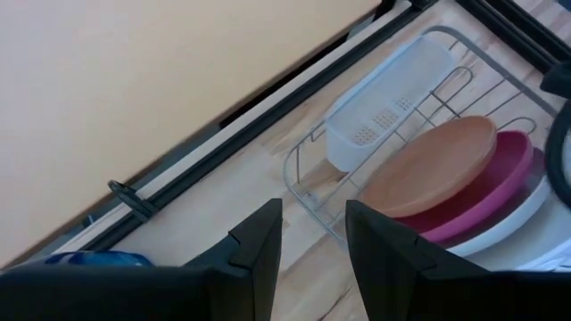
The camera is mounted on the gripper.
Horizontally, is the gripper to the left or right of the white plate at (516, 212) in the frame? Left
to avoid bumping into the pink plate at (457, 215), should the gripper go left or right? Left
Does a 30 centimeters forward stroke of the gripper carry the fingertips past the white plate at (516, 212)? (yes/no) Yes
